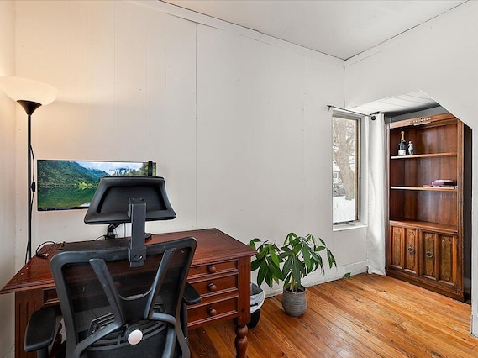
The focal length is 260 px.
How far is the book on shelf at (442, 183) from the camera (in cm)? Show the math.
Edges: (431, 183), (456, 184)
Real span ≈ 28.1 cm
Apparent span = √((456 - 431)² + (184 - 183)²) = 25 px
Distance = focal length · real span / apparent span = 260 · 28.1 / 25 = 292.2 cm
